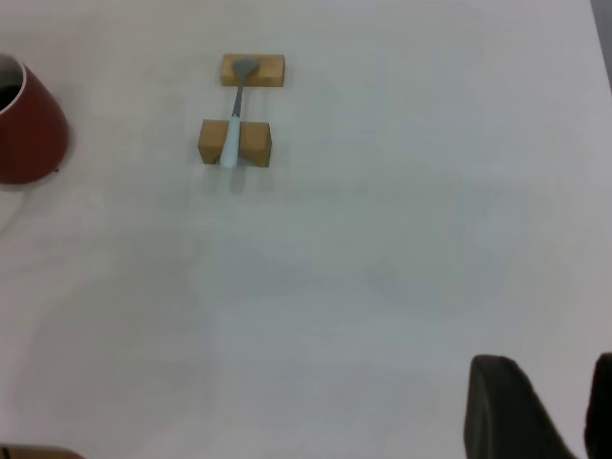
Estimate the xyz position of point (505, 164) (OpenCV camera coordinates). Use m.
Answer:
(0.182, -0.060, 0.566)

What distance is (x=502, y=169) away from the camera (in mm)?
562

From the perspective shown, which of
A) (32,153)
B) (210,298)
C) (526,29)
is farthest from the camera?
(526,29)

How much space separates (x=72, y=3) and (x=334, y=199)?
0.39m

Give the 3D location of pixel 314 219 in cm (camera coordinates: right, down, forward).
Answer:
(0.7, -0.9, 54.3)

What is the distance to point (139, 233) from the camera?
0.54 m

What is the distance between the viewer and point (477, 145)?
577mm

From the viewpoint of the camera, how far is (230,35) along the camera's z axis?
658mm

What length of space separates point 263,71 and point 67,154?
0.672ft

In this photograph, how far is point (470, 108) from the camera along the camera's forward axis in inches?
23.54

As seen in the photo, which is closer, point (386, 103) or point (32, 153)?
point (32, 153)

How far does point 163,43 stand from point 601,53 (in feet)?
1.48

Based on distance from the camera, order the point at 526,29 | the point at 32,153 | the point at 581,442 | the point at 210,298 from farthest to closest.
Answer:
1. the point at 526,29
2. the point at 32,153
3. the point at 210,298
4. the point at 581,442

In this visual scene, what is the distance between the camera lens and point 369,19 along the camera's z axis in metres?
0.66

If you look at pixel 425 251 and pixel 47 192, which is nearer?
pixel 425 251

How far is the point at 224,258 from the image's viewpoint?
0.53 metres

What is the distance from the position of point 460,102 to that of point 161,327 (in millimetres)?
352

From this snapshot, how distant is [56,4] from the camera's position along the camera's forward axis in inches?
27.13

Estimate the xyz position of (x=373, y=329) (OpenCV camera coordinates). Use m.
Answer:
(0.054, 0.080, 0.492)

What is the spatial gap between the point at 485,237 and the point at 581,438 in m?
0.17

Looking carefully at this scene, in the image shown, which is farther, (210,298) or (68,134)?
(68,134)

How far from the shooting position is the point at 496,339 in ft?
1.59

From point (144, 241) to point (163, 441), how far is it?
0.563 ft
